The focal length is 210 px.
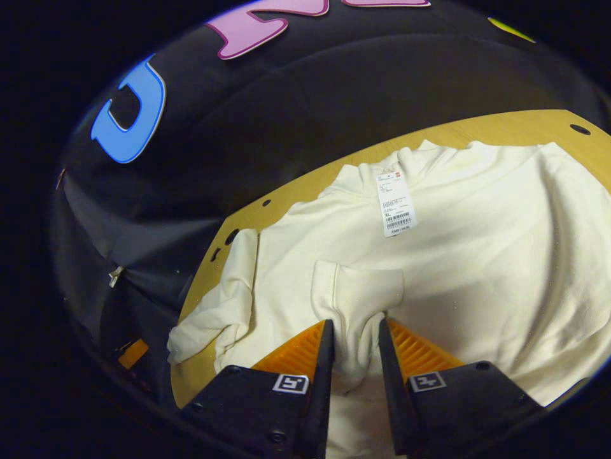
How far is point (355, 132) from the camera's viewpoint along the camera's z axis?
1.152 ft

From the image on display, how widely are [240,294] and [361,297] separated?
179mm

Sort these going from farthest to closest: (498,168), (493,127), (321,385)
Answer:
(493,127), (498,168), (321,385)

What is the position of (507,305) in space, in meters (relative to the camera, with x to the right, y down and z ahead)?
(0.136, 0.062, 0.079)

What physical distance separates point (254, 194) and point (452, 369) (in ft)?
1.752

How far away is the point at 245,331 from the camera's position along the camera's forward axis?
8.61 inches

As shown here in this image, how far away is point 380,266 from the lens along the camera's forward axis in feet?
0.600

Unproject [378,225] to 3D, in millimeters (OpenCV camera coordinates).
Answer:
(84, -6, 225)

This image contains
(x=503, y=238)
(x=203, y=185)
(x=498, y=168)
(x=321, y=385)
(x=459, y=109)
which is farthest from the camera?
(x=203, y=185)

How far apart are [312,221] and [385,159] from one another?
6.83 inches

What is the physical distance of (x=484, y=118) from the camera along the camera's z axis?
0.231 metres

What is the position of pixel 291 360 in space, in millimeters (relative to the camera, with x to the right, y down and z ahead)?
(-12, 78, 88)

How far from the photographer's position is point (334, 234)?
26.4 centimetres

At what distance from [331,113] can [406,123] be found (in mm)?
149

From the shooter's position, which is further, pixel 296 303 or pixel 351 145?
pixel 351 145

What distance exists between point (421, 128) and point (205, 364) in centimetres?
64.3

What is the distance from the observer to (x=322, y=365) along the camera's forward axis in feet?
0.271

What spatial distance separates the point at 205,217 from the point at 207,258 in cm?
14.0

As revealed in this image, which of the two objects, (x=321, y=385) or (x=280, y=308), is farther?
(x=280, y=308)

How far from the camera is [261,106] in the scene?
0.291 meters

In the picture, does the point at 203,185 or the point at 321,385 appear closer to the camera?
the point at 321,385

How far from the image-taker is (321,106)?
29.8 centimetres

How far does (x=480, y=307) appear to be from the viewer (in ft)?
0.311
